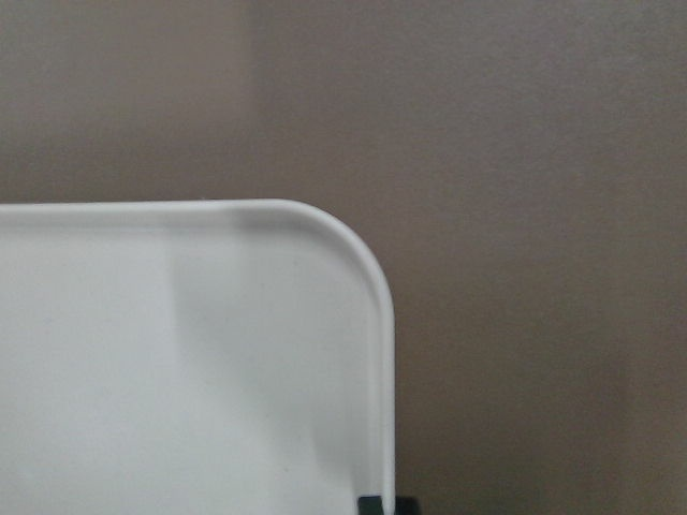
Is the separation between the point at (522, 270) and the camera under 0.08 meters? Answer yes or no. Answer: No
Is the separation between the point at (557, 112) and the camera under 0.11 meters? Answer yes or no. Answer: No
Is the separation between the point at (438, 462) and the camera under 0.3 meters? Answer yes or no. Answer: Yes
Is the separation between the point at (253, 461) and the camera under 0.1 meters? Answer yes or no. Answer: No
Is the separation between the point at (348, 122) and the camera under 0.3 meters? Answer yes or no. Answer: Yes
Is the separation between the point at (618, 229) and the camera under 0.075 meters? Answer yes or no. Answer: No
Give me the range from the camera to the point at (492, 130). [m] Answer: Approx. 0.183 meters
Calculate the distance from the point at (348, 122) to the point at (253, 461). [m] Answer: Approx. 0.141 meters
